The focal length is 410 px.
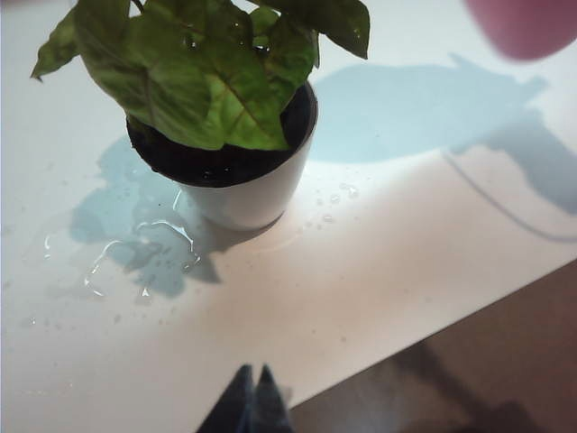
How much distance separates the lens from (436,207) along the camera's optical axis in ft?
1.372

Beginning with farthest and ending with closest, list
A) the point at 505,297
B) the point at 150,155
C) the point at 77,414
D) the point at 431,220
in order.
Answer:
the point at 431,220
the point at 505,297
the point at 77,414
the point at 150,155

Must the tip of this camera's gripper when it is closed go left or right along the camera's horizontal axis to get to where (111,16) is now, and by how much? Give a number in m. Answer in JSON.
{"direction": "left", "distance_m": 0.061}

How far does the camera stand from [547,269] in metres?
0.390

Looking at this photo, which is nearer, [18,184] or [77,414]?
[77,414]

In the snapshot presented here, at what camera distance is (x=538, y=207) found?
42.3 centimetres

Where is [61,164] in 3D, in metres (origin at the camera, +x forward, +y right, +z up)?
(0.427, -0.243, 0.055)

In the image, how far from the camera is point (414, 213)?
41.4 centimetres

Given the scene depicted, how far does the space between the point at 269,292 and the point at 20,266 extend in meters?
0.227

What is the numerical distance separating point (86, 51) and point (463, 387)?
1.149ft

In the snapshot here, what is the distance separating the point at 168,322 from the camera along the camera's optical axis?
353 mm

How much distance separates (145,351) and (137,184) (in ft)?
0.552

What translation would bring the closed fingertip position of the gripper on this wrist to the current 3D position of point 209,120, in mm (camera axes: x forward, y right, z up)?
(81, -28, 80)

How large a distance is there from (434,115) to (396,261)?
7.70 inches

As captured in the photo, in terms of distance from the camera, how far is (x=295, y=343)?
0.349 meters

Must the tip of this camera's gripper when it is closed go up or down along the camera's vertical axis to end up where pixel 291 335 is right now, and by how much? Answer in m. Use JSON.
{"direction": "down", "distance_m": 0.063}

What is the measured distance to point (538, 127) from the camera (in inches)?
18.67

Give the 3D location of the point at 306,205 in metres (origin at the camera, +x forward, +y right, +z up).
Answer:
(0.414, 0.011, 0.013)

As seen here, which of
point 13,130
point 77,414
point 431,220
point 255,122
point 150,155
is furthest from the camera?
point 13,130

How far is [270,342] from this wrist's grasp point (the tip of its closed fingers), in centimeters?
26.3

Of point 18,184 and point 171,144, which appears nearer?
point 171,144

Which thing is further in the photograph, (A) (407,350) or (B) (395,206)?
(B) (395,206)

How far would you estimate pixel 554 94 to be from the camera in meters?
0.501

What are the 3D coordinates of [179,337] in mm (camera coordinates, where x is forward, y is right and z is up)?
(348, -99, -102)

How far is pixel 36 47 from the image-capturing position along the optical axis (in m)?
0.509

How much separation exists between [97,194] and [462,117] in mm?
407
